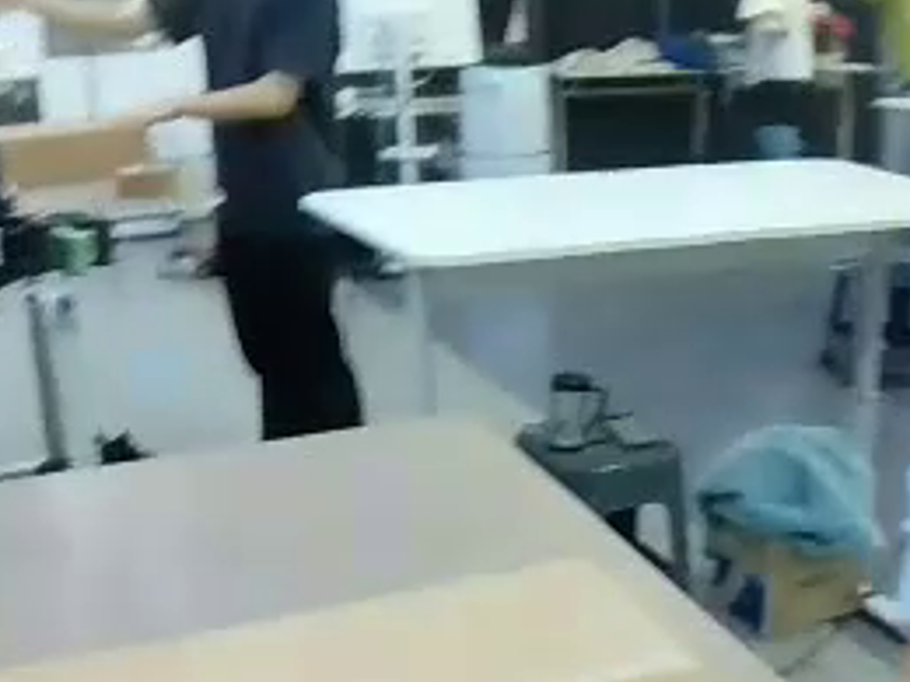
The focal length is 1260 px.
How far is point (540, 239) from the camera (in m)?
1.784
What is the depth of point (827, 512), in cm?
223.4
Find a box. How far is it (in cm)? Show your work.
Pixel: (785, 596)
Endpoints: (769, 637), (792, 545)
Span in pixels = √((792 − 769)² + (637 − 545)²) = 95 px
True span ≈ 18.2 cm
Depth = focal length × true span / span in pixels = 1260 × 18.2 / 95 = 241.4 cm
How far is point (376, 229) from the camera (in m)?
1.904
